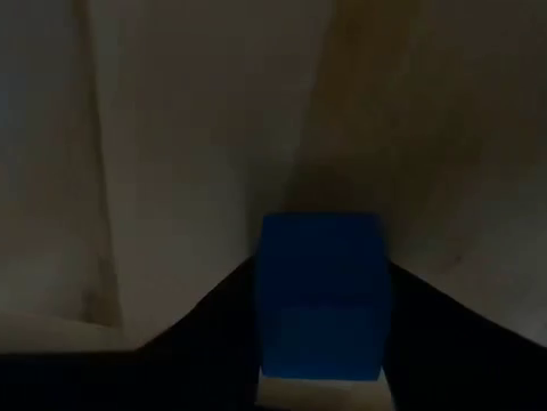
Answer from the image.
width across the small blue cube at x=321, y=291: 0.029 meters
